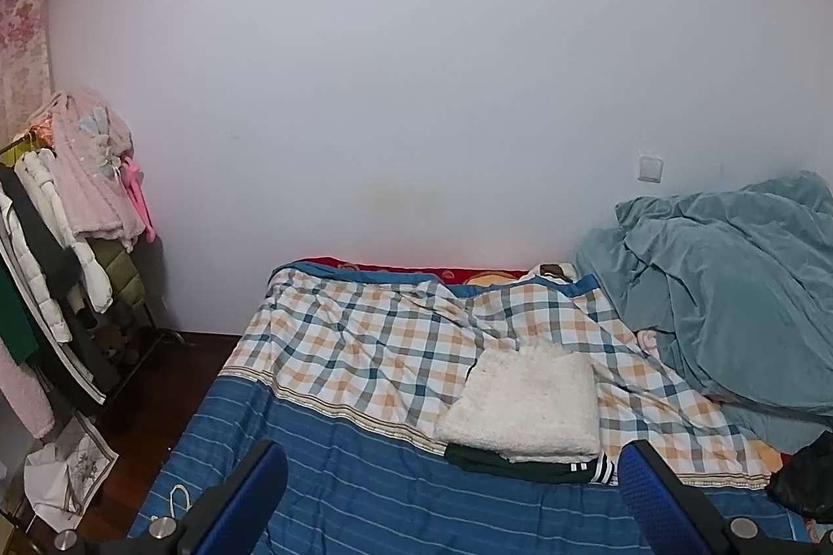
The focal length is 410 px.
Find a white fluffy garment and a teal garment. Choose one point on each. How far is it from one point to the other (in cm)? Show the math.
White fluffy garment: pixel (528, 403), depth ≈ 70.8 cm
Teal garment: pixel (761, 294), depth ≈ 69.7 cm
Offset across the image ≈ 58.5 cm
Depth offset = 70.8 - 69.7 = 1.1 cm
Straight-line distance = √(offset across the image² + depth offset²) = √(58.5² + 1.1²) = 58.5 cm
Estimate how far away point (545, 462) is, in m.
0.692
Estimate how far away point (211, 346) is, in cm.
167.1
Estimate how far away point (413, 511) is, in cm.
66.0
